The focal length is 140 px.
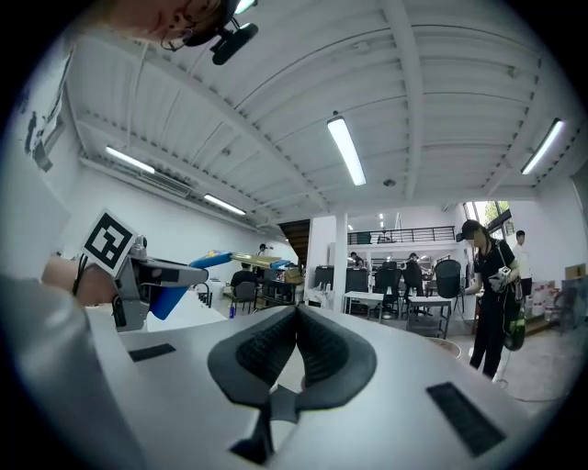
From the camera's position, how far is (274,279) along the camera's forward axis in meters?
4.321

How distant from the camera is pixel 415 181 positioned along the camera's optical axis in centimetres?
196.4

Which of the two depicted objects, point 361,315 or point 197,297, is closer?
point 197,297

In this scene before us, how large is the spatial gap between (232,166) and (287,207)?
2043 millimetres

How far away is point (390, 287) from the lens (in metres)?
2.585

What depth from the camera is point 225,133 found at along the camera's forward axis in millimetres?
1759

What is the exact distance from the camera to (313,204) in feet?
12.738

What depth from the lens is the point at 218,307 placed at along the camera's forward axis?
3.605 metres

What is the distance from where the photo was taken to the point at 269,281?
373.4 centimetres

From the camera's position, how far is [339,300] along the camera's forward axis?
296.6 centimetres

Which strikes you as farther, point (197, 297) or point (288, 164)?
point (288, 164)

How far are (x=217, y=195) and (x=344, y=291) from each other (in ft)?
14.510

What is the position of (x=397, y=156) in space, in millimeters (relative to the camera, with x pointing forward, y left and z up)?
(1803, -1650, 1314)

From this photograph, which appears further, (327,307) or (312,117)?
(327,307)

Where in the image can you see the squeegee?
[188, 267]

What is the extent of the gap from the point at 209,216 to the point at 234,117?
153.00 inches

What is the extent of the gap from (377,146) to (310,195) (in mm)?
1723

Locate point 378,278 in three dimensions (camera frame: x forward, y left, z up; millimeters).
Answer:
(2771, -1831, -942)
